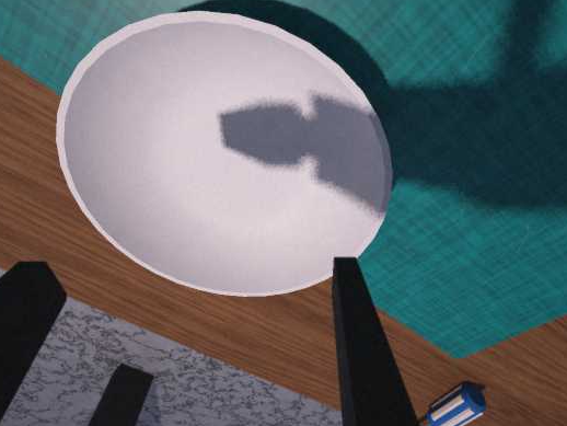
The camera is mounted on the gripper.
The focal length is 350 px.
If I'm looking through this camera, how far away is the point at (134, 390)? Reply in plain English.
The distance between the lens and the point at (134, 390) is 181.7 centimetres.
Let me know the depth of the screwdriver at pixel (454, 410). Reply in plain English.
From the lens, the screwdriver at pixel (454, 410) is about 29.6 centimetres away.
Distance between the screwdriver at pixel (454, 410) and the bowl at pixel (223, 153) please
Reply in plain English.
A straight line from the screwdriver at pixel (454, 410) to the bowl at pixel (223, 153) would be 28.7 centimetres long.
please estimate depth for the point at (319, 127)
Reply in plain English.
Measured from the camera, the point at (319, 127) is 15.8 centimetres away.
Please determine how far apart the point at (331, 383) and the point at (509, 297) are. Reply in plain English.
The 3D distance between the point at (331, 383) and the point at (509, 297) comes to 17.0 centimetres.
